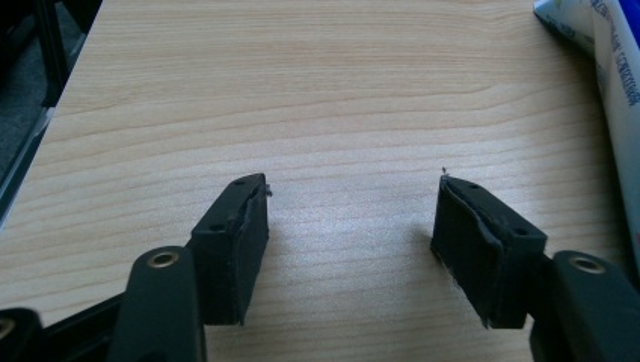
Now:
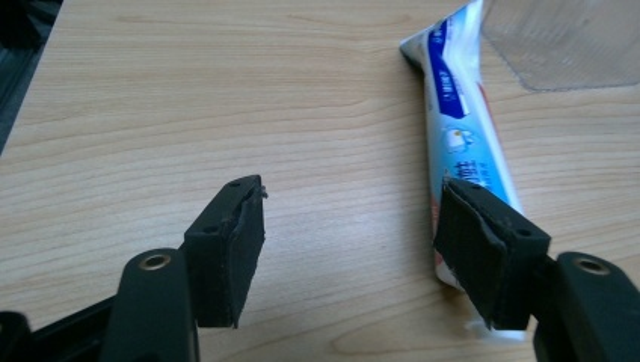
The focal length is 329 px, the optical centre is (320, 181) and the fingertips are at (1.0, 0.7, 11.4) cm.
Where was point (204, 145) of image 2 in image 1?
[278, 146]
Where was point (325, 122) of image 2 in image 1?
[440, 117]
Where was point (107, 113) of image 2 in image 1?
[159, 101]
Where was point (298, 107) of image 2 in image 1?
[400, 95]
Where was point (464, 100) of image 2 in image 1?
out of view
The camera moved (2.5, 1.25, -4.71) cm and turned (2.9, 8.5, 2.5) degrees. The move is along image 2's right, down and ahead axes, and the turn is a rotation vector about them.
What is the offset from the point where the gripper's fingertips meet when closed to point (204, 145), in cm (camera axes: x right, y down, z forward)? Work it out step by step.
Match in image 1: (278, 146)
Lens distortion: small
Corrected for the turn = (278, 146) rotated by (-2.9, -8.5, -2.5) degrees = (226, 165)
Shift in x = 226 - 204 = 22 px
Pixels from centre = 226 - 320 = -94 px
Depth = (focal length * move right - pixels from centre * move ahead) / shift = (329 * 2.5 - (-94) * (-4.71)) / 22 = (822.5 - 442.74) / 22 = 379.76 / 22 = 17.3 cm
Right of the camera = (x - centre x) * depth / focal length = (204 - 320) * 17.3 / 329 = -6.1 cm
Down from the camera = (y - centre y) * depth / focal length = (145 - 181) * 17.3 / 329 = -1.9 cm
From the fingertips = (right, down, depth) - fingertips = (-6.1, -1.9, 17.3) - (1.0, 0.7, 11.4) = (-7.1, -2.6, 5.9) cm
Would closing now pinch that exact spot? no
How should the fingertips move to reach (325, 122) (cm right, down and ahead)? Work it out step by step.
Match in image 1: (440, 117)
Lens distortion: small
Corrected for the turn = (440, 117) rotated by (-2.9, -8.5, -2.5) degrees = (384, 133)
Shift in x = 384 - 325 = 59 px
Pixels from centre = 384 - 320 = 64 px
Depth = (focal length * move right - pixels from centre * move ahead) / shift = (329 * 2.5 - 64 * (-4.71)) / 59 = (822.5 - (-301.44)) / 59 = 1123.94 / 59 = 19.0 cm
Right of the camera = (x - centre x) * depth / focal length = (325 - 320) * 19.0 / 329 = 0.3 cm
Down from the camera = (y - centre y) * depth / focal length = (122 - 181) * 19.0 / 329 = -3.4 cm
From the fingertips = (right, down, depth) - fingertips = (0.3, -3.4, 19.0) - (1.0, 0.7, 11.4) = (-0.7, -4.1, 7.6) cm
Would closing now pinch that exact spot? no
